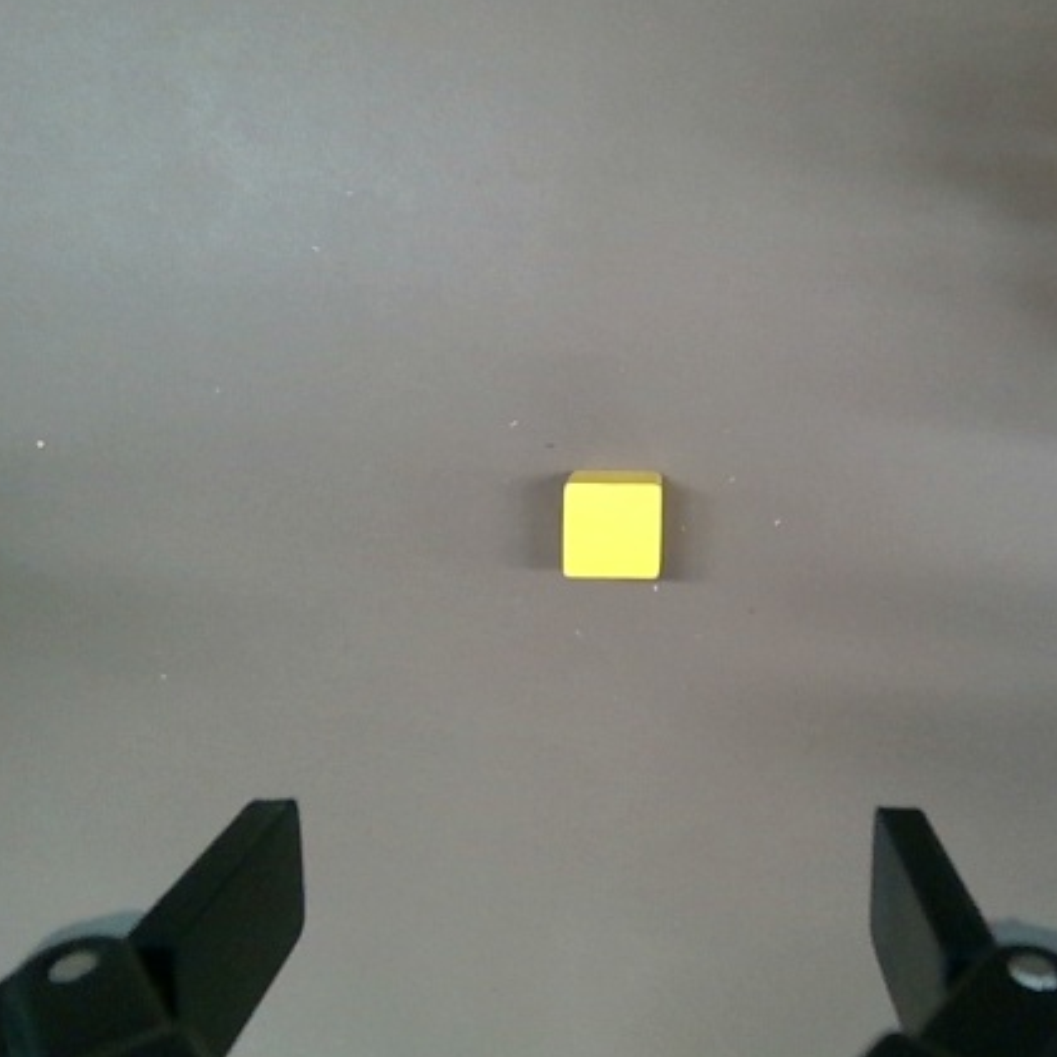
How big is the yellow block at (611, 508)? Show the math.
Real size ~ 5.5 cm
Edges: (611, 471), (611, 577)
Size in the image = 577 - 471 = 106 px
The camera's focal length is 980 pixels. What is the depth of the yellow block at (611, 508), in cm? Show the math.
Depth = focal length * real size / size in the image = 980 * 5.5 / 106 = 50.8 cm
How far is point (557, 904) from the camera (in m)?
0.582
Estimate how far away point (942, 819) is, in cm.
57.3
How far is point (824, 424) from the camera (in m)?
0.539
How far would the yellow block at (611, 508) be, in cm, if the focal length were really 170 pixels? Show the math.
Depth = focal length * real size / size in the image = 170 * 5.5 / 106 = 8.8 cm
